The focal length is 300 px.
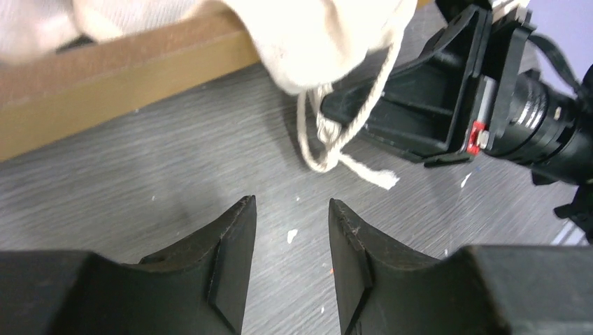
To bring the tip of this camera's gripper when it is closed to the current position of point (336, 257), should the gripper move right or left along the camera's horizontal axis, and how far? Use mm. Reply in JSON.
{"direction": "right", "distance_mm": 18}

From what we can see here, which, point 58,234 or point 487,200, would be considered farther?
point 487,200

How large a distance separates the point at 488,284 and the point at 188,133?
0.613 ft

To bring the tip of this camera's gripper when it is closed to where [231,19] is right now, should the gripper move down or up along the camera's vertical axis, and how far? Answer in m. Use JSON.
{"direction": "up", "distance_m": 0.070}

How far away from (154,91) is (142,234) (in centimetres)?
9.3

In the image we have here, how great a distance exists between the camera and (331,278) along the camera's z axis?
0.24 metres

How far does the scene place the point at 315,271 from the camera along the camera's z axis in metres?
0.23

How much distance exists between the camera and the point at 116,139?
0.17 m

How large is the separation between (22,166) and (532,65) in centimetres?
62.2

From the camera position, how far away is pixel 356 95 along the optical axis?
0.18 metres

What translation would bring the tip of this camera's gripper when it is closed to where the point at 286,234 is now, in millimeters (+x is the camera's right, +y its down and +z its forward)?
(-5, 30, 71)

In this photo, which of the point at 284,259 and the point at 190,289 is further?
the point at 284,259

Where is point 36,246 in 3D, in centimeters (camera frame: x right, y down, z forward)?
(-12.9, 3.8, 14.8)

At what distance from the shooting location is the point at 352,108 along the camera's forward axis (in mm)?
185

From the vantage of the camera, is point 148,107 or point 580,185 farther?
point 580,185

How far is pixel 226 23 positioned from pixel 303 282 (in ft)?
0.60

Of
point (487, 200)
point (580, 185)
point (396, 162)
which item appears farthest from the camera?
point (487, 200)

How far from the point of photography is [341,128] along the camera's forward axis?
193mm

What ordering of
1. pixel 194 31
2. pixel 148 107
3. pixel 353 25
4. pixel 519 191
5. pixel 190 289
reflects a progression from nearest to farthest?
pixel 190 289
pixel 194 31
pixel 353 25
pixel 148 107
pixel 519 191

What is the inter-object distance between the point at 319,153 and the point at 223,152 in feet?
0.26

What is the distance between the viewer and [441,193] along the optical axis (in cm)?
31.8

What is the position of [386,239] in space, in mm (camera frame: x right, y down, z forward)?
(28, 22, 93)

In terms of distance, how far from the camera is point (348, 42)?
0.437ft

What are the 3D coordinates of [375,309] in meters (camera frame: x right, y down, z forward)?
(0.016, 0.029, 0.062)

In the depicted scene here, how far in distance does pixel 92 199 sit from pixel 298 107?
0.15 meters

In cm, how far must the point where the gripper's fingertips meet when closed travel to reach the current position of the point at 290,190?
7.7

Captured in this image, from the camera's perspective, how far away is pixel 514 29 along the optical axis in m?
0.18
